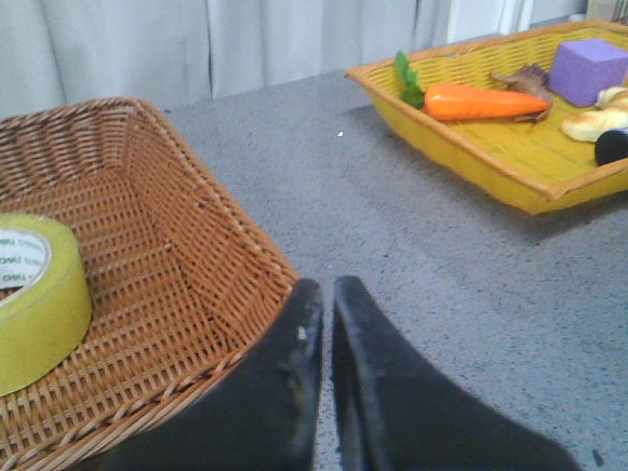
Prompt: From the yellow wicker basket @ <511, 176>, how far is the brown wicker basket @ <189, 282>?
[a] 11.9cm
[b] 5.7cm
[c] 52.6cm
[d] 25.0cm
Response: [d]

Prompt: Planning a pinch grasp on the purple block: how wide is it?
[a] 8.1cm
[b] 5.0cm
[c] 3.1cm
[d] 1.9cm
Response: [a]

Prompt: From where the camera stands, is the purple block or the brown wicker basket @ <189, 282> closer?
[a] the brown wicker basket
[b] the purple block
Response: [a]

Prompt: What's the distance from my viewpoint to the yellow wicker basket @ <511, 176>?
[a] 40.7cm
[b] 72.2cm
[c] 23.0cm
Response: [a]

